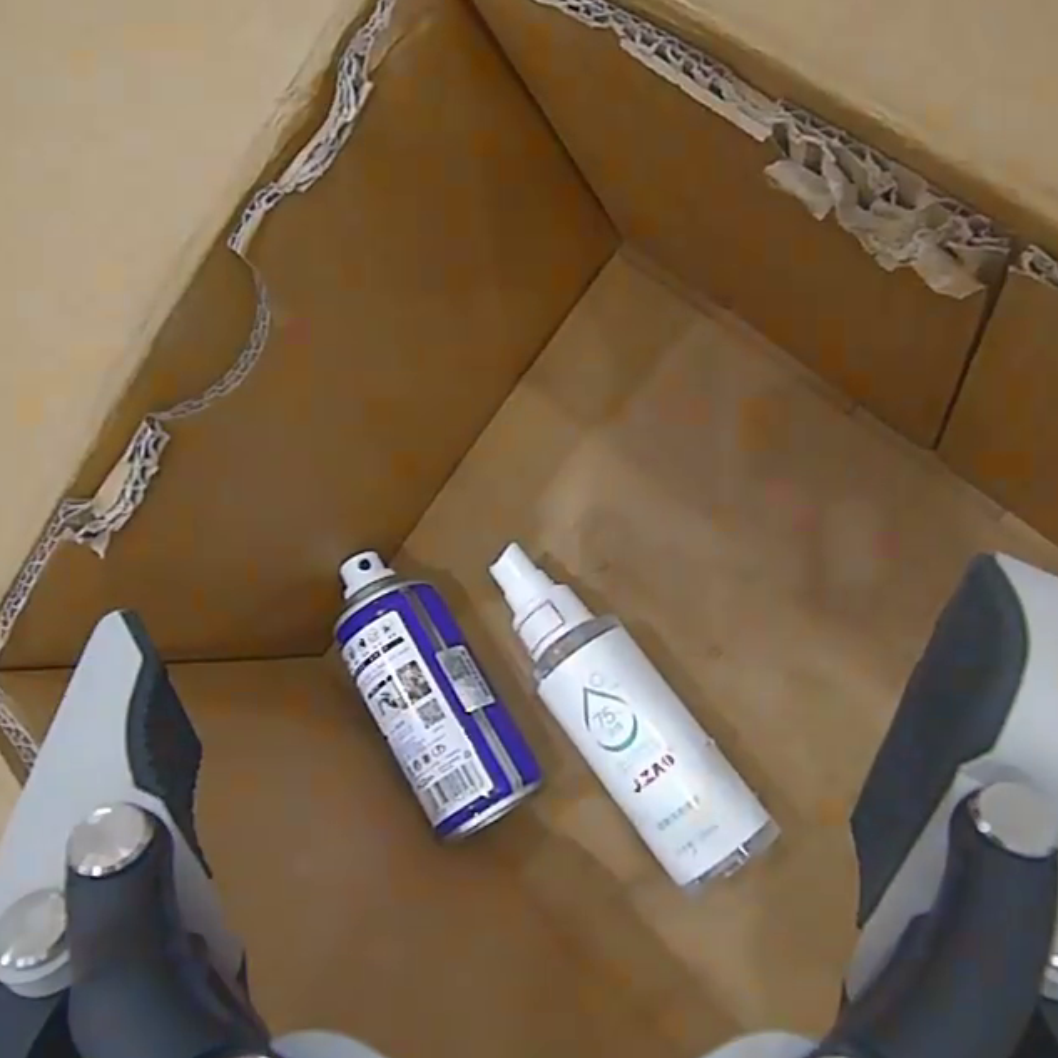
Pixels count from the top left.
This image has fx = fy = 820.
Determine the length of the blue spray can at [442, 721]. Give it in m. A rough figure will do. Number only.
0.12
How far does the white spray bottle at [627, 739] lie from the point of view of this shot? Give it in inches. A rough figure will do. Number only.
10
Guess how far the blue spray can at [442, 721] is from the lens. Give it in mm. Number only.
286
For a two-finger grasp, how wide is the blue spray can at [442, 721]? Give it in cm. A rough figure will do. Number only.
4
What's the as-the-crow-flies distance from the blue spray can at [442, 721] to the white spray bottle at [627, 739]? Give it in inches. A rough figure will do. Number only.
3
